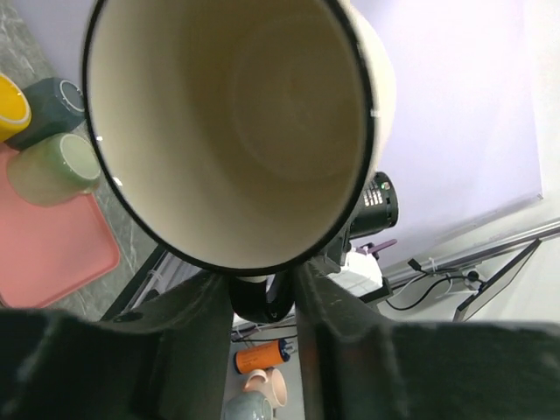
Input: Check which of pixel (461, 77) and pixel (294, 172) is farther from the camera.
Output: pixel (461, 77)
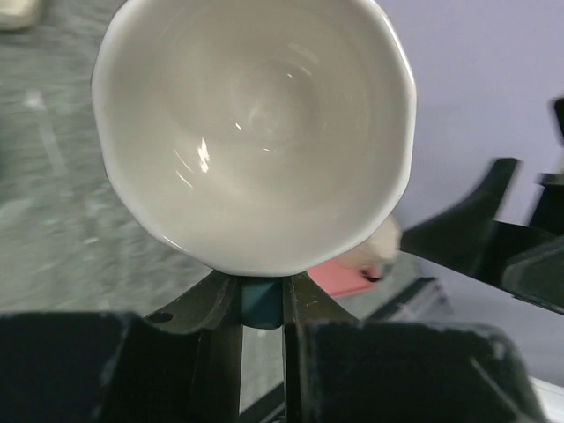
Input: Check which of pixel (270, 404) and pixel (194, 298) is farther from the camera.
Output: pixel (270, 404)
